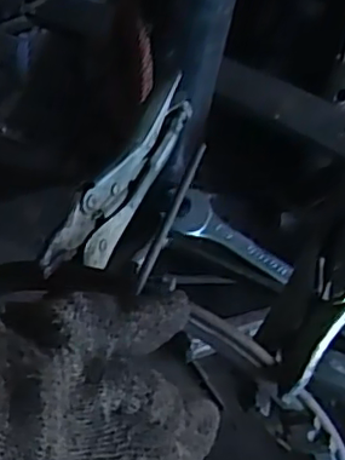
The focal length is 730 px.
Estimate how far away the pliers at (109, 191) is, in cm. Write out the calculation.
Edges: (176, 71), (48, 276)
Real size parallel to the image plane ≈ 13.6 cm
Size in pixels = √((176 − 48)² + (276 − 71)²) = 242 px
Depth = focal length × real size ÷ size in pixels = 730 × 13.6 ÷ 242 = 41.0 cm
